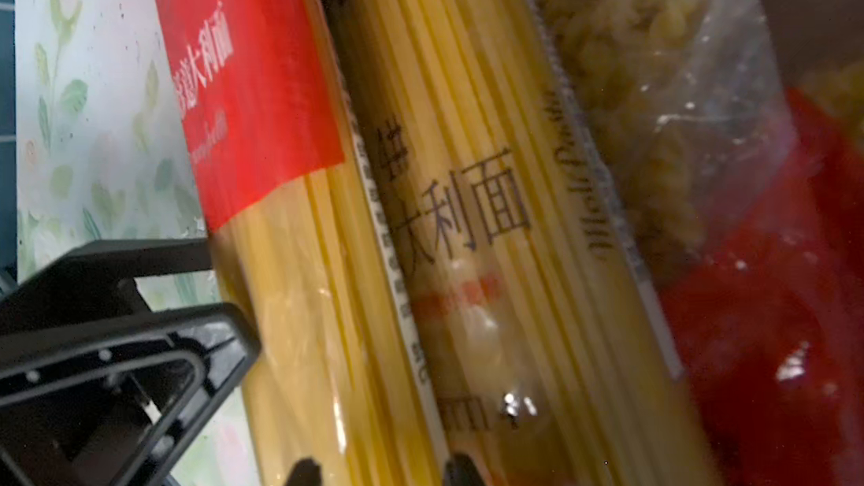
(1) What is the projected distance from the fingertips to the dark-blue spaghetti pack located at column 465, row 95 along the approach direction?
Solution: 3.4 cm.
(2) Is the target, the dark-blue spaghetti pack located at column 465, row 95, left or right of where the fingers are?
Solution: Right.
